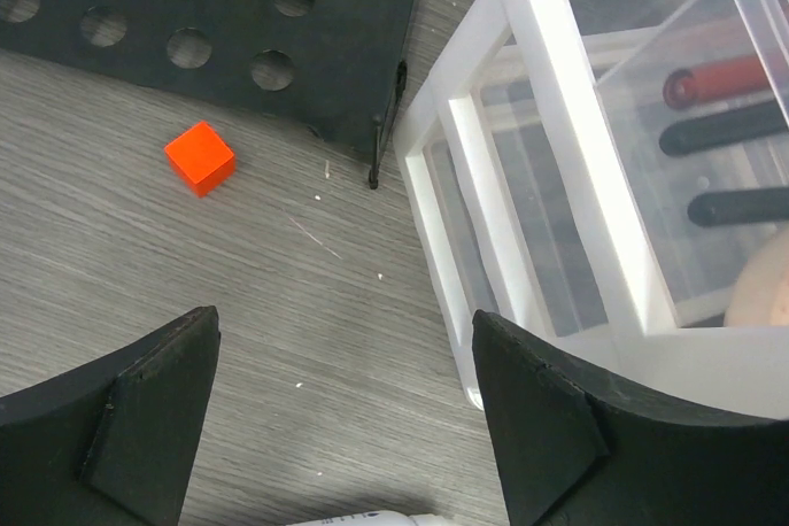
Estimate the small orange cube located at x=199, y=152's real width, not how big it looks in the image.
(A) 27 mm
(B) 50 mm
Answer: A
